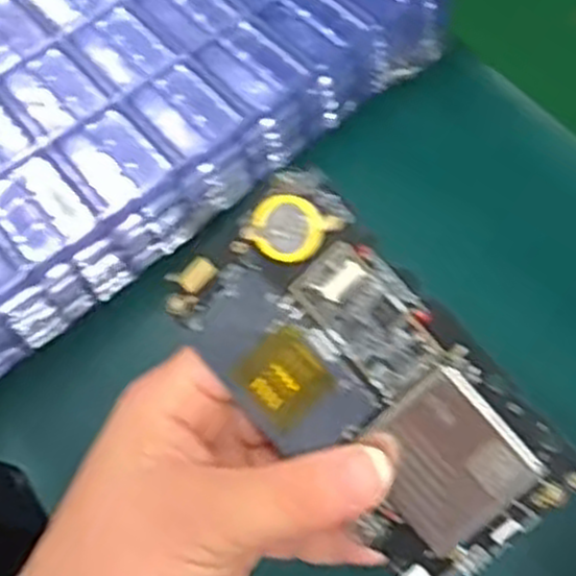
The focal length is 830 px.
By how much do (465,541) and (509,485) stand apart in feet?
0.07

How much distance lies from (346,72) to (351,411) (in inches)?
10.17

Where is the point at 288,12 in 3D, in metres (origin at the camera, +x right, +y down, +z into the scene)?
(0.000, -0.167, 0.488)

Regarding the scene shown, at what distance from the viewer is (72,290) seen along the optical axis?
43.5 centimetres

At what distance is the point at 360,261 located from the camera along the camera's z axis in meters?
0.25

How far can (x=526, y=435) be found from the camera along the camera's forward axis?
24.7 centimetres

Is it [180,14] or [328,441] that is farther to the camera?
[180,14]

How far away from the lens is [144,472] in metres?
0.26

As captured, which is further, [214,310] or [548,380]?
[548,380]

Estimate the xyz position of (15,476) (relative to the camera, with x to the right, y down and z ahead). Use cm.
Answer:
(-9.7, 6.6, 31.8)

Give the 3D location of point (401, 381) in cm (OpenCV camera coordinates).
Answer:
(3.4, 2.7, 25.6)

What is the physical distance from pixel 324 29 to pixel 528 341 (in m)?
0.21

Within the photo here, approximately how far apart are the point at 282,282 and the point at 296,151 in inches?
9.27

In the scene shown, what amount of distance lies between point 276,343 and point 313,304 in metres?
0.02

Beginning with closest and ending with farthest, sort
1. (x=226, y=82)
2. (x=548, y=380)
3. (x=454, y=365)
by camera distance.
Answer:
(x=454, y=365), (x=548, y=380), (x=226, y=82)

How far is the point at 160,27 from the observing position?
1.612ft

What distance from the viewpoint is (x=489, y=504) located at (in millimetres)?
254

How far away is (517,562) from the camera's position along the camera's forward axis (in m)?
0.39

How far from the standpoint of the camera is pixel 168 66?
0.47m

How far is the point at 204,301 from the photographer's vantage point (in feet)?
0.88

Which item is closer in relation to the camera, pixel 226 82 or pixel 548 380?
pixel 548 380

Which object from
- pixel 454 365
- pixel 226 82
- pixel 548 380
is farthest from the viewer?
pixel 226 82

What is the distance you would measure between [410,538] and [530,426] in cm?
5.0
